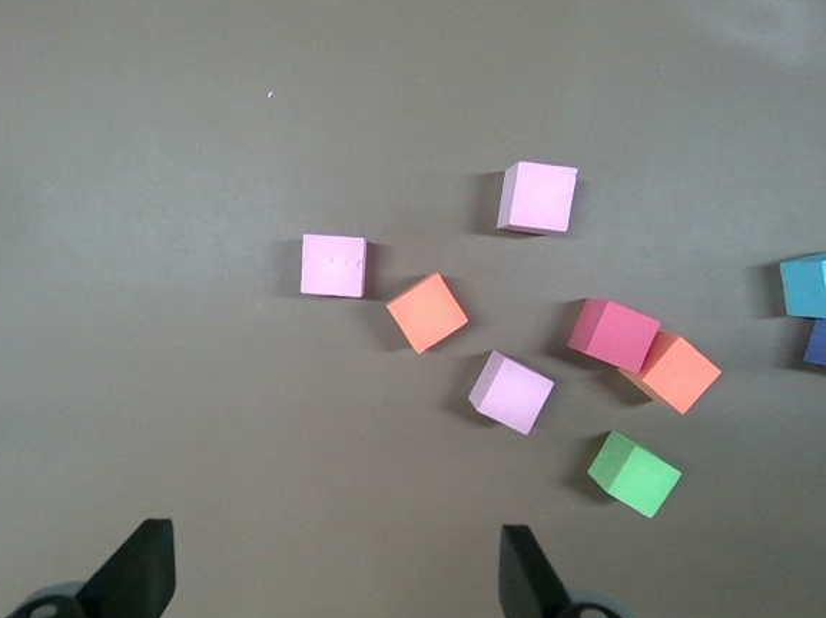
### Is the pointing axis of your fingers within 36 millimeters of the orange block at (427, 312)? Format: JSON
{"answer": false}

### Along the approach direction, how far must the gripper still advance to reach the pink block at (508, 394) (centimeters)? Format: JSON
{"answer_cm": 40.9}

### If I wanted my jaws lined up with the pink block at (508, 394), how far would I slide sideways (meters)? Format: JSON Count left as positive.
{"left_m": -0.151}

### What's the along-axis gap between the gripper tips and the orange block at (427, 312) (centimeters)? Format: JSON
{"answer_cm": 40.9}

